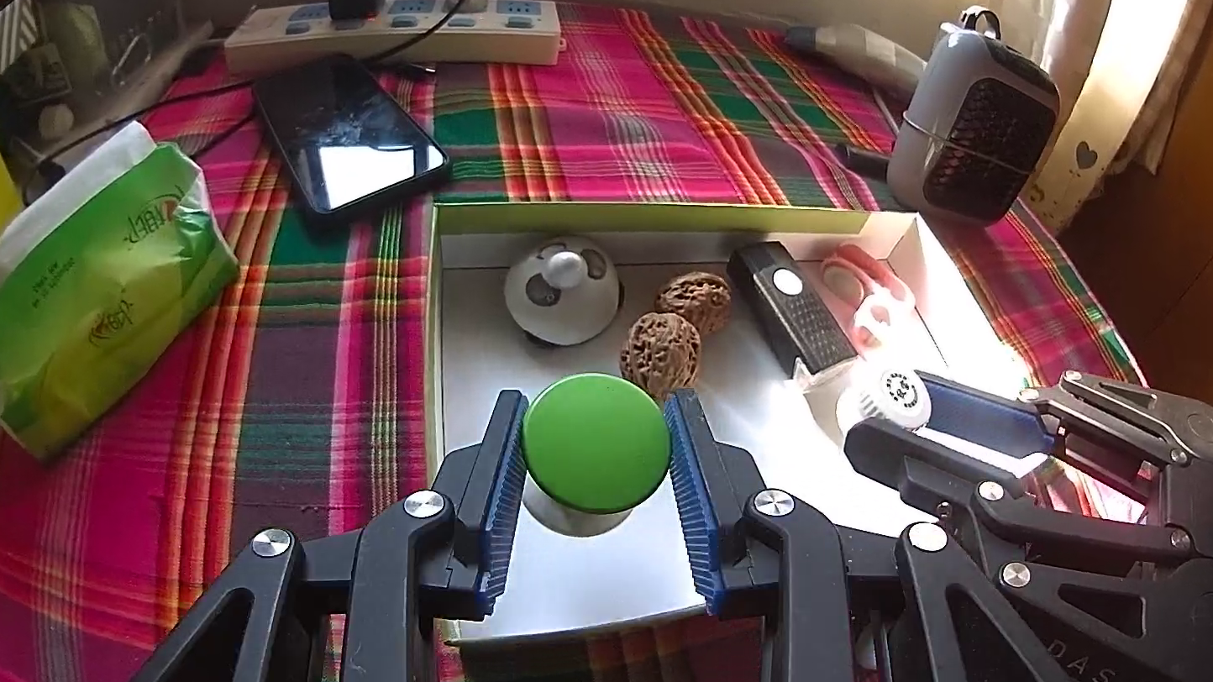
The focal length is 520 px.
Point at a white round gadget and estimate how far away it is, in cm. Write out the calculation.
Pixel: (564, 291)
Endpoints: (512, 318), (615, 267)
Size in pixels = √((615 − 512)² + (318 − 267)²) = 115 px
True size ≈ 4.3 cm
Depth = focal length × true size / size in pixels = 520 × 4.3 / 115 = 19.4 cm
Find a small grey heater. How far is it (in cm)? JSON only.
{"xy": [975, 123], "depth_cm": 24.3}
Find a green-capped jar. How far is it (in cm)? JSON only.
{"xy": [597, 442], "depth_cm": 10.6}
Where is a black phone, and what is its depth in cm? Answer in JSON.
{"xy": [349, 144], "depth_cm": 24.0}
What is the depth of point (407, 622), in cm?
5.2
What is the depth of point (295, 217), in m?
0.21
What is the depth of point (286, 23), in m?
0.30
